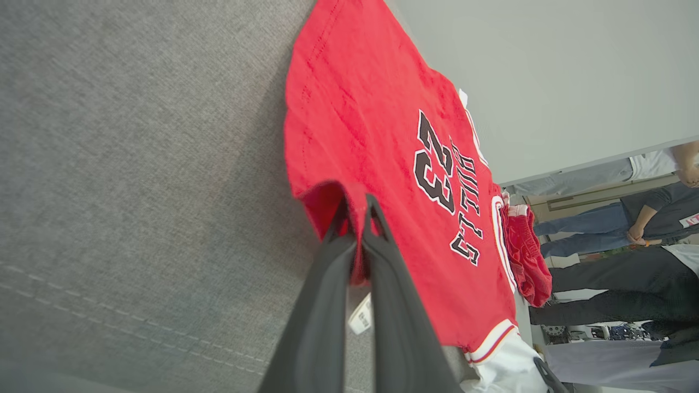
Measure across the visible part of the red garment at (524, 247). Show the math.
Actual size ≈ 18.1 cm
Edge pixels: (512, 206), (541, 306)
Size in pixels = √((541 - 512)² + (306 - 206)²) = 104 px
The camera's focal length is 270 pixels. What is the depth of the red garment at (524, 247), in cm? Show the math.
Depth = focal length × actual size / size in pixels = 270 × 18.1 / 104 = 47.0 cm
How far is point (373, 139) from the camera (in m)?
0.200
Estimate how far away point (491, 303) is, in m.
0.311
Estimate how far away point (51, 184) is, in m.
0.088
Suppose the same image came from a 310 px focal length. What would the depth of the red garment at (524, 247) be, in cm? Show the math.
Depth = focal length × actual size / size in pixels = 310 × 18.1 / 104 = 54.0 cm
